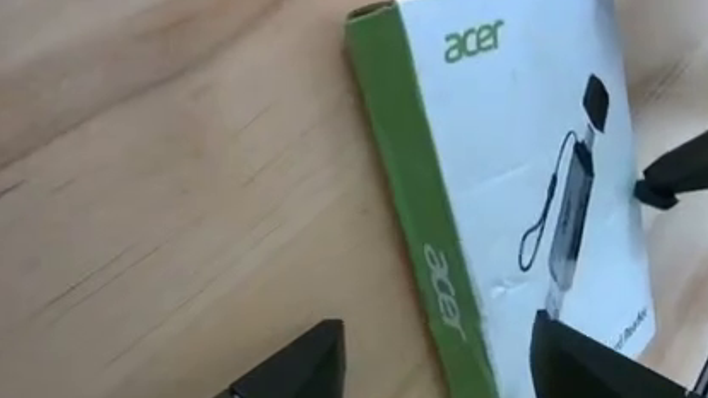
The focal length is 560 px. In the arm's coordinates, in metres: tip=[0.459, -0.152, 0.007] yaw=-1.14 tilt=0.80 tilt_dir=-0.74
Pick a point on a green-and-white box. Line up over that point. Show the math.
Green-and-white box: pixel (488, 62)
Where the gripper would land: (380, 333)
Offset right in the picture: about 0.013 m
Offset up in the picture: about 0.058 m
Picture right, in the arm's axes = (cos(yaw), sin(yaw)) = (cos(-1.14), sin(-1.14)) = (0.418, -0.909)
Picture up, in the arm's axes = (-sin(yaw), cos(yaw)) = (0.909, 0.418)
Move = offset right * picture right + offset up * picture up = 0.013 * (0.418, -0.909) + 0.058 * (0.909, 0.418) = (0.058, 0.012) m
Goal = tip + move = (0.459, -0.152) + (0.058, 0.012) = (0.517, -0.140) m
Length of the move = sqrt(0.058^2 + 0.012^2) = 0.059 m
Lined up already (within 0.02 m)? 0.059 >= 0.02, so no
